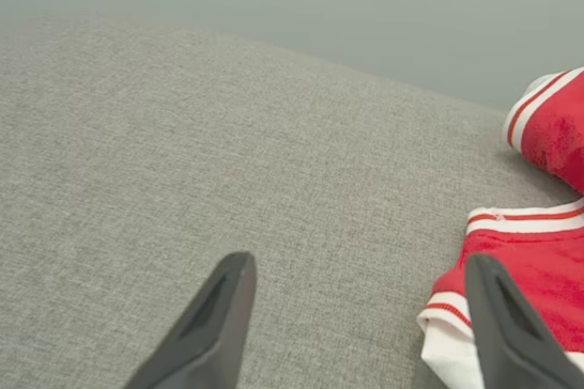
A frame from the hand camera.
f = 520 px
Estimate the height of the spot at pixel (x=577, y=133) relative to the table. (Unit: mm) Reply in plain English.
Its height is 33 mm.

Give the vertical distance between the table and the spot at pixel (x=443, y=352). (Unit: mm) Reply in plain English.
It's 20 mm up.

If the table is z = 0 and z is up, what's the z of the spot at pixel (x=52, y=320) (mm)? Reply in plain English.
Its height is 0 mm.

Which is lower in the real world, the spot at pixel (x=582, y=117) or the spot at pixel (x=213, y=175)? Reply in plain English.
The spot at pixel (x=213, y=175) is lower.

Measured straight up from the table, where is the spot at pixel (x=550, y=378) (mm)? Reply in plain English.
Its height is 95 mm.

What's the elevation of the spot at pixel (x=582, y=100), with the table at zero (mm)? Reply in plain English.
It's 39 mm up.

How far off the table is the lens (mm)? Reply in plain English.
It's 155 mm up.

